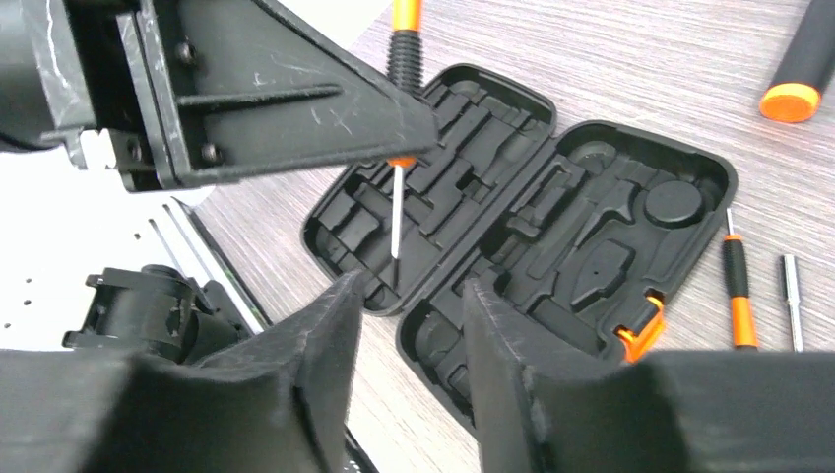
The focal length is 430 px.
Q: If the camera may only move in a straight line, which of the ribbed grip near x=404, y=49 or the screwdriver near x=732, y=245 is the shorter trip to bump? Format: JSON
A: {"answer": "the ribbed grip"}
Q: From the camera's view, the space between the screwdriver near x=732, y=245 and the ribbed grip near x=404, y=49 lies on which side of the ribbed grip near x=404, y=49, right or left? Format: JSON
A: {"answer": "right"}
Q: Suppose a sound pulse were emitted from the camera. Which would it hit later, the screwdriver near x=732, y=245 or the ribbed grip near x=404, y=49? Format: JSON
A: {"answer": "the screwdriver"}
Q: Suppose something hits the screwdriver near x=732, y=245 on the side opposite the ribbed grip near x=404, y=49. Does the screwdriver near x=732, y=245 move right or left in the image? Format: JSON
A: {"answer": "left"}
